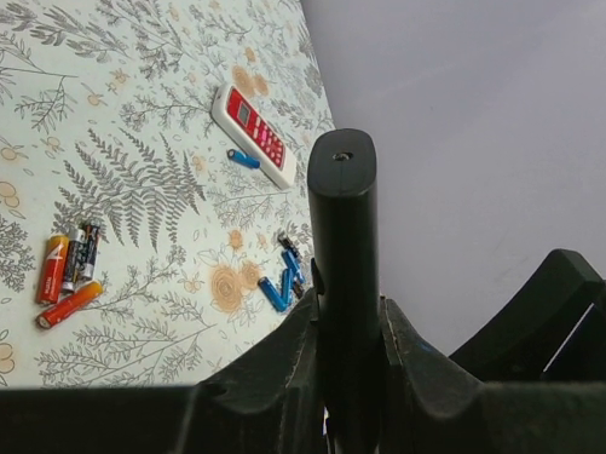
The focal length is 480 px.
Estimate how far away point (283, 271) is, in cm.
53.1
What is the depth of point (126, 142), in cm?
37.5
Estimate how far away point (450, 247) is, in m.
0.778
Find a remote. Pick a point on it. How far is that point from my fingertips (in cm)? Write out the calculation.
Where the fingertips would meet: at (353, 306), depth ≈ 14.9 cm
Remote: at (240, 120), depth ≈ 50.1 cm
Forward = object depth - fingertip depth = 50.1 - 14.9 = 35.2 cm
Right of the fingertips ≈ -12.4 cm
Down from the fingertips ≈ -15.4 cm
Distance = sqrt(forward^2 + right^2 + down^2) = sqrt(35.2^2 + (-12.4)^2 + (-15.4)^2) = 40.4 cm
